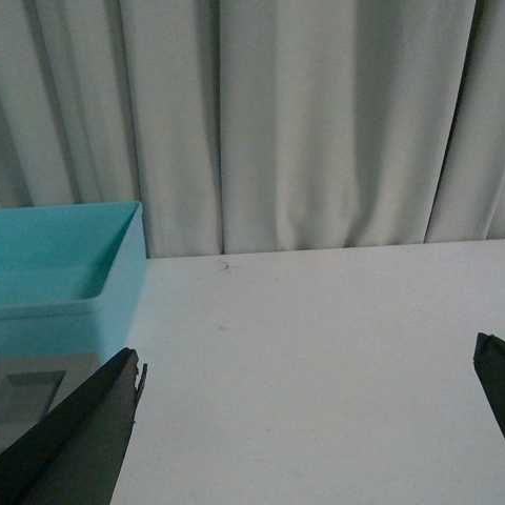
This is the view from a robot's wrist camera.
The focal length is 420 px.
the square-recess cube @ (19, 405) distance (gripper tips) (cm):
33
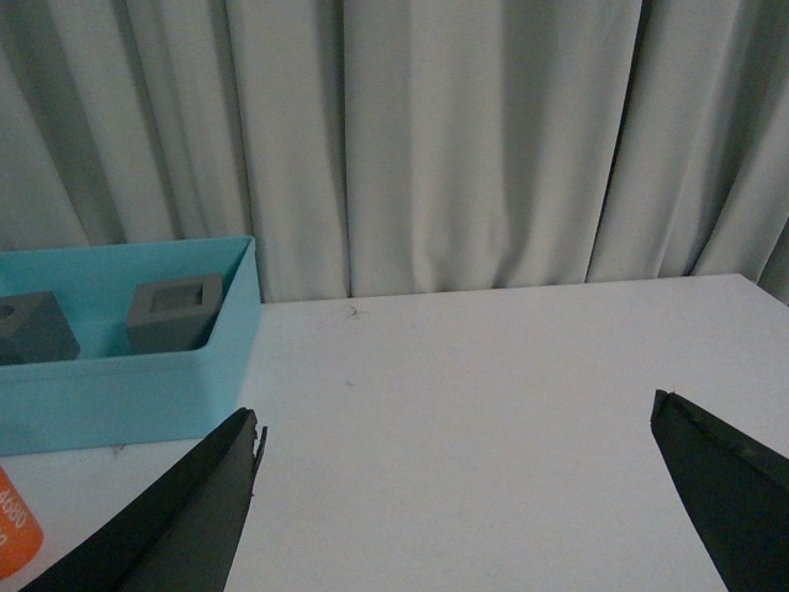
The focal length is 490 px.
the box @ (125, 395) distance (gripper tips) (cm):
39
